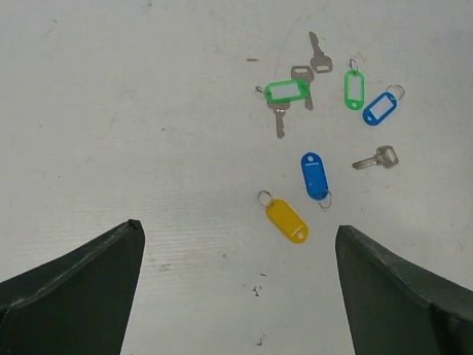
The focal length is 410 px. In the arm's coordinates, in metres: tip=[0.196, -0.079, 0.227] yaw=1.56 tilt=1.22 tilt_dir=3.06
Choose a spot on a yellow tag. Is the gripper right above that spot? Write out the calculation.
Yellow tag: pixel (281, 214)
Where the gripper would land: (200, 282)
Gap right in the image ≈ 0.072 m
Gap up in the image ≈ 0.065 m
Image right, in the arm's axes = (cos(yaw), sin(yaw)) = (cos(1.56), sin(1.56)) = (0.011, 1.000)
Image up, in the arm's axes = (-sin(yaw), cos(yaw)) = (-1.000, 0.011)
Move = gap right * image right + gap up * image up = 0.072 * (0.011, 1.000) + 0.065 * (-1.000, 0.011) = (-0.064, 0.073) m
Goal = tip + move = (0.196, -0.079) + (-0.064, 0.073) = (0.132, -0.006) m
Length of the move = sqrt((-0.064)^2 + 0.073^2) = 0.097 m
Lined up (within 0.02 m)? 0.097 >= 0.02, so no
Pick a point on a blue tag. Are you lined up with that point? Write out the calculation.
Blue tag: pixel (311, 161)
Where the gripper would land: (200, 282)
Gap right in the image ≈ 0.104 m
Gap up in the image ≈ 0.121 m
Image right, in the arm's axes = (cos(yaw), sin(yaw)) = (cos(1.56), sin(1.56)) = (0.011, 1.000)
Image up, in the arm's axes = (-sin(yaw), cos(yaw)) = (-1.000, 0.011)
Move = gap right * image right + gap up * image up = 0.104 * (0.011, 1.000) + 0.121 * (-1.000, 0.011) = (-0.120, 0.105) m
Goal = tip + move = (0.196, -0.079) + (-0.120, 0.105) = (0.076, 0.026) m
Length of the move = sqrt((-0.120)^2 + 0.105^2) = 0.159 m
Lined up (within 0.02 m)? 0.159 >= 0.02, so no
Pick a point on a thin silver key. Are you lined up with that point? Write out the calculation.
Thin silver key: pixel (387, 157)
Where the gripper would land: (200, 282)
Gap right in the image ≈ 0.189 m
Gap up in the image ≈ 0.132 m
Image right, in the arm's axes = (cos(yaw), sin(yaw)) = (cos(1.56), sin(1.56)) = (0.011, 1.000)
Image up, in the arm's axes = (-sin(yaw), cos(yaw)) = (-1.000, 0.011)
Move = gap right * image right + gap up * image up = 0.189 * (0.011, 1.000) + 0.132 * (-1.000, 0.011) = (-0.130, 0.190) m
Goal = tip + move = (0.196, -0.079) + (-0.130, 0.190) = (0.066, 0.111) m
Length of the move = sqrt((-0.130)^2 + 0.190^2) = 0.230 m
Lined up (within 0.02 m)? 0.230 >= 0.02, so no
